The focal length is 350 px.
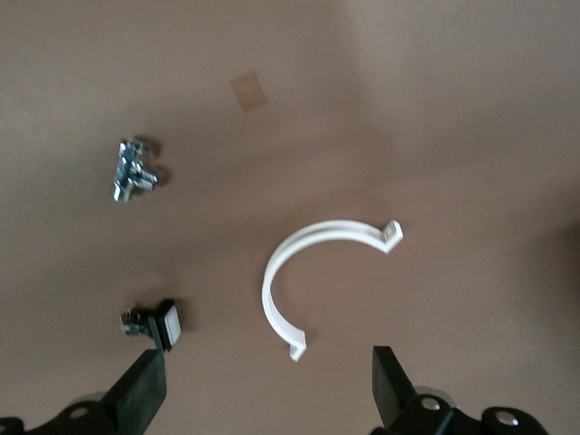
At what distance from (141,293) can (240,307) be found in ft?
0.370

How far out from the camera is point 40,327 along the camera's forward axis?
415 millimetres

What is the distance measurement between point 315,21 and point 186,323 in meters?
0.345

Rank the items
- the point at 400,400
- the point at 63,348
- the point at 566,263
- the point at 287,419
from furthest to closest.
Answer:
the point at 287,419, the point at 63,348, the point at 566,263, the point at 400,400

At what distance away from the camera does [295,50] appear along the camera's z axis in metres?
0.296

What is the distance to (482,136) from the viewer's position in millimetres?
328

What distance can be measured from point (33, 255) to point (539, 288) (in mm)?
566

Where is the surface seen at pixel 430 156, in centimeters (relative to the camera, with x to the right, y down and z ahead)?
(13.1, -6.2, 33.5)

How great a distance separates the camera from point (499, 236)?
37.2 cm

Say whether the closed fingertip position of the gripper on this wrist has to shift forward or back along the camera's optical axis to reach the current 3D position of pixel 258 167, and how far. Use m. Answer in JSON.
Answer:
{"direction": "forward", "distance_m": 0.173}

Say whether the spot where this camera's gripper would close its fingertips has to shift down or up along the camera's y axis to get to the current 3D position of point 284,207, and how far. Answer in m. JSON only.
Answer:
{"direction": "up", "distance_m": 0.076}

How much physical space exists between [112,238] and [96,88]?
15.0 centimetres

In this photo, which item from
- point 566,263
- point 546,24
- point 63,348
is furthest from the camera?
point 63,348

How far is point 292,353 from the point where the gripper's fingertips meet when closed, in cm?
26.8

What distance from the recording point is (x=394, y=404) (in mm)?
115

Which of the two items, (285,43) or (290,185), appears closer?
(285,43)

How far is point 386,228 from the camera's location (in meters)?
0.363

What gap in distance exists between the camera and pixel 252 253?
0.377 m

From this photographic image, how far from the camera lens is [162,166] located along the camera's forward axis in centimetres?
33.6

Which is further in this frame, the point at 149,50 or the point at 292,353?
the point at 292,353

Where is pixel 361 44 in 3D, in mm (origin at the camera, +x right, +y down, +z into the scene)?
(58, -149, 295)

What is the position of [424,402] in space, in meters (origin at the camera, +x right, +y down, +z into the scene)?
(0.039, 0.054, 0.104)

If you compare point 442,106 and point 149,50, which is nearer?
point 149,50

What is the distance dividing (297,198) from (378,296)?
0.153 meters

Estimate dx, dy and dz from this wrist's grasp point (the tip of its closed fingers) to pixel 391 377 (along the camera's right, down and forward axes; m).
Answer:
(0.044, -0.008, -0.043)

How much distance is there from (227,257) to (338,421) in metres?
0.301

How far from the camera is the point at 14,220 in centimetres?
35.7
